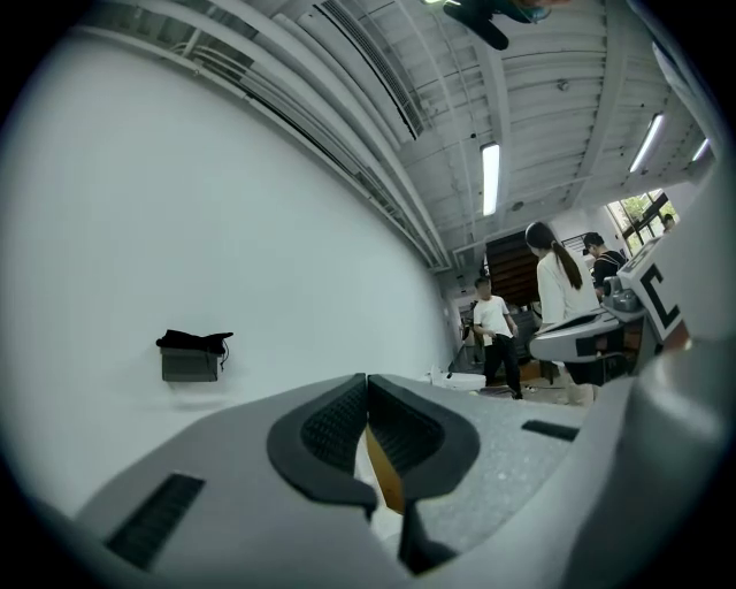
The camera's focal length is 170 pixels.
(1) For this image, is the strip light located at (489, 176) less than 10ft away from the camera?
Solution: Yes
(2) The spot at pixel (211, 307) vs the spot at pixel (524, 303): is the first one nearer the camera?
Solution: Yes
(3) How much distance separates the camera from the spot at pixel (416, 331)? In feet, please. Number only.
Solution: 6.6
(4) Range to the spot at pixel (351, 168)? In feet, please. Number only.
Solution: 5.0
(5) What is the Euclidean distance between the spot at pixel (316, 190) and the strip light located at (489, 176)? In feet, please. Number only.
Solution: 6.2
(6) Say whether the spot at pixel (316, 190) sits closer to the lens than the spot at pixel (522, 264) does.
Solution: Yes
